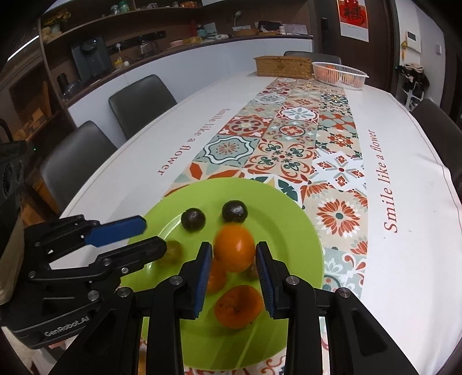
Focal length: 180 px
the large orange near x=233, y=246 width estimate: 3.0 cm
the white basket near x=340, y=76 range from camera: 47.9 cm
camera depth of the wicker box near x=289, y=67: 59.8 cm
